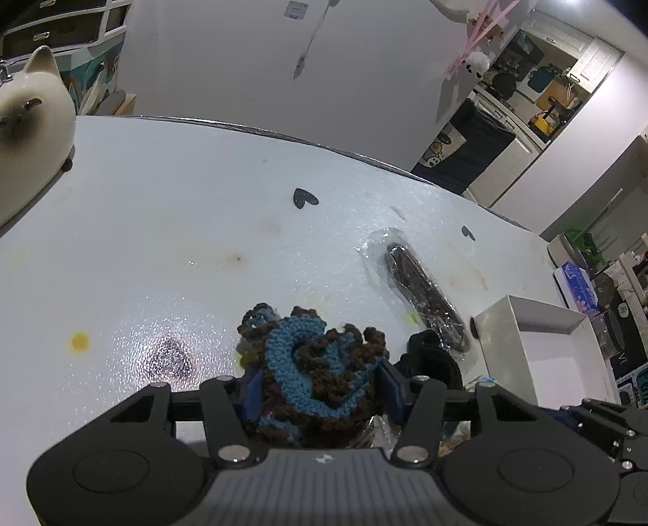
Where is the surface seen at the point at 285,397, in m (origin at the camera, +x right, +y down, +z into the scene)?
(-0.016, 0.044, 0.124)

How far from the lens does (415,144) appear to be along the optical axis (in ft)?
3.38

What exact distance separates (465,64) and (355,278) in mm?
965

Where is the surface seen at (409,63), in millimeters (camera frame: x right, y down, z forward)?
(276, -747, 726)

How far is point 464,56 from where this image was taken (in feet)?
2.19

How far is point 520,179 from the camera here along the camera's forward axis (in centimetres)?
163.4

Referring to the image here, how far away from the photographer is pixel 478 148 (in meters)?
1.10

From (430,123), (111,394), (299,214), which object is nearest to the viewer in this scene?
(111,394)

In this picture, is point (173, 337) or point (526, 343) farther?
point (526, 343)

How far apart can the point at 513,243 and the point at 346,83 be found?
2.332 feet

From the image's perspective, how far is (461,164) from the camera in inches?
46.56

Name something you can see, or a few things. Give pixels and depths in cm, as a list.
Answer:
- white table (162, 227): 20.5 cm

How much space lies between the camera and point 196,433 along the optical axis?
5.63 inches

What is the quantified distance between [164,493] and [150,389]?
0.157 ft

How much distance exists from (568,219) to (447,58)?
4.434 ft

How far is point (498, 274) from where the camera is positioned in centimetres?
38.3

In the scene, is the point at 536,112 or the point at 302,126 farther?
the point at 536,112

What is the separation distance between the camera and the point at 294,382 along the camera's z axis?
0.13 metres
